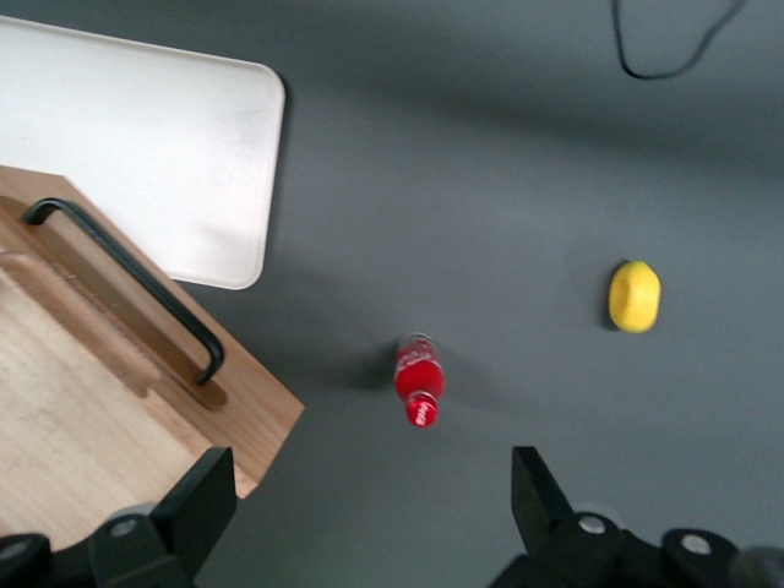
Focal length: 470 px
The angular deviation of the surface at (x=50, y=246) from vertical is 5 deg.
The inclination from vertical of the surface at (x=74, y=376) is 60 deg.
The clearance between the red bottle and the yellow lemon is 21 cm.
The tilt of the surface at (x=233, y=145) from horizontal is 0 deg.
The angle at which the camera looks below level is 80 deg.
